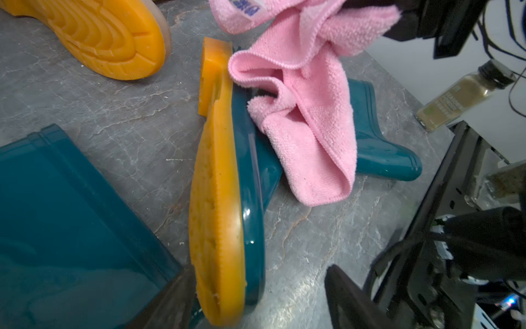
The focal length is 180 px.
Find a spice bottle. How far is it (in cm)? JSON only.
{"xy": [460, 97], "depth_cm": 28.7}
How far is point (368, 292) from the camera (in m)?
0.18
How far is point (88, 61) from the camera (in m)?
0.19
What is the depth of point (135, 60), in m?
0.17
